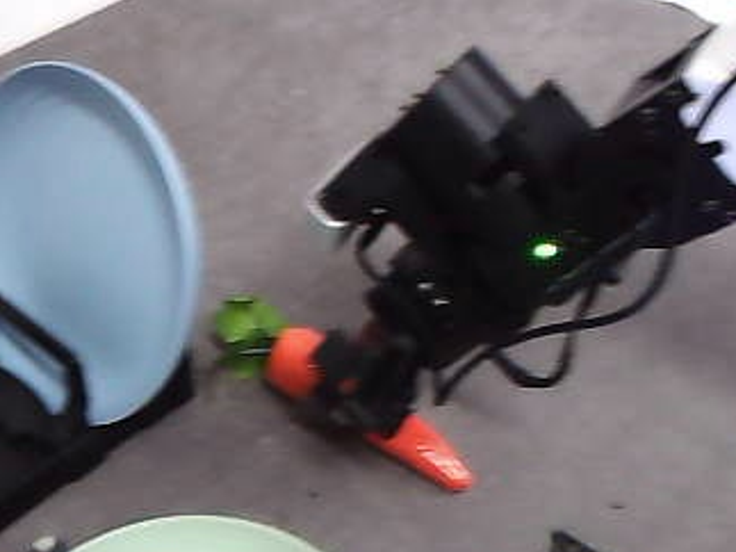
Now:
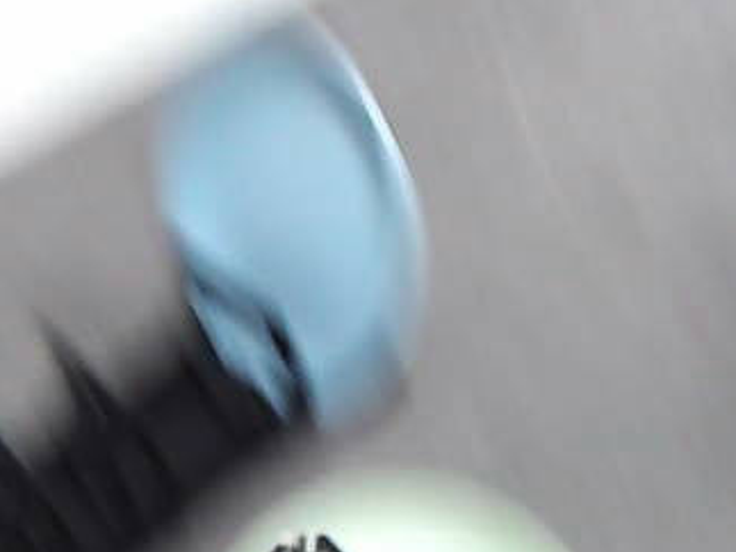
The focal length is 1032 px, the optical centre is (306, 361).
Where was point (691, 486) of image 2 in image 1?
[474, 499]
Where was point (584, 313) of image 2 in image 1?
hidden
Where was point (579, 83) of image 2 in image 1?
[388, 95]
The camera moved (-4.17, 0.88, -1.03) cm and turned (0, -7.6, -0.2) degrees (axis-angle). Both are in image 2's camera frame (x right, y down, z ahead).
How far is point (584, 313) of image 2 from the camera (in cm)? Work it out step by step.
Match in image 1: hidden, so can't triangulate
Depth: about 67.2 cm
